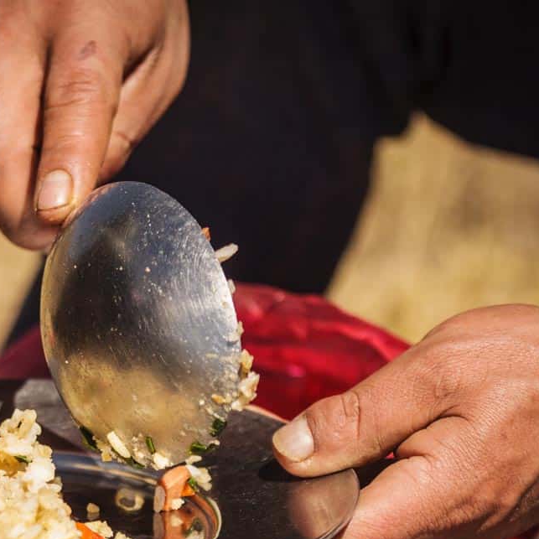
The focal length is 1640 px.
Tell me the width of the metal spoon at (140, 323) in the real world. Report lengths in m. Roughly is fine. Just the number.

0.06

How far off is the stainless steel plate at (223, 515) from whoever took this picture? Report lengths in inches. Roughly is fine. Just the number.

21

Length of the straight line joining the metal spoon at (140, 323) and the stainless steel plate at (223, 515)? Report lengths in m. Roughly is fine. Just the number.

0.07

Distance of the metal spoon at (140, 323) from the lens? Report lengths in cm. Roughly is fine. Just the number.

52

